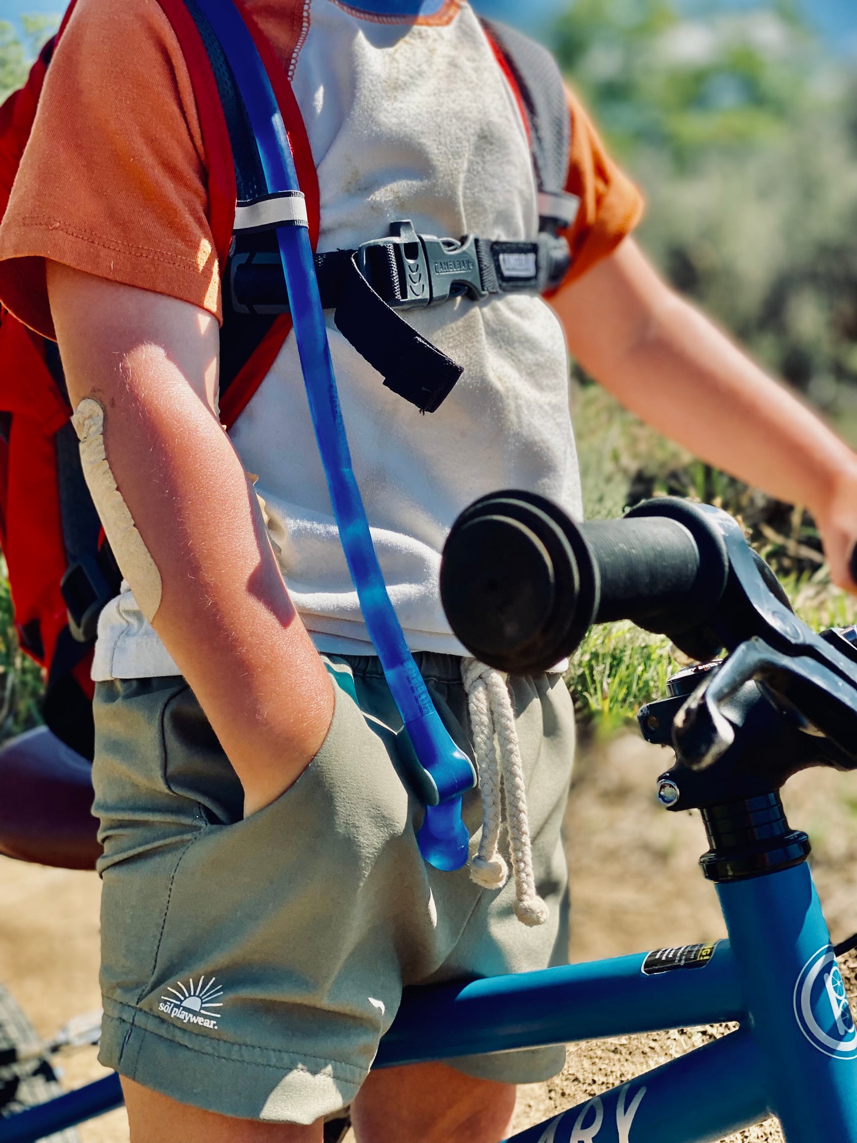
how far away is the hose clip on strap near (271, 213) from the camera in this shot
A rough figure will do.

Approximately 86 cm.

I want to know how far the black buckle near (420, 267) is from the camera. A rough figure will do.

Approximately 91 cm.

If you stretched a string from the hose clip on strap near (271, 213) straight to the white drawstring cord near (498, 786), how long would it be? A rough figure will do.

Approximately 28 cm.

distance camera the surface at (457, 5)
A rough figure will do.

Approximately 98 cm.

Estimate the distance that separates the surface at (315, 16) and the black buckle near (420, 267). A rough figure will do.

Approximately 13 cm.

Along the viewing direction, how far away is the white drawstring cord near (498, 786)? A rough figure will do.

Approximately 89 cm.

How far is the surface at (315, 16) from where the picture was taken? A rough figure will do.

Approximately 92 cm.

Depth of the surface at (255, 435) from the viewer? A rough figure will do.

Approximately 91 cm.

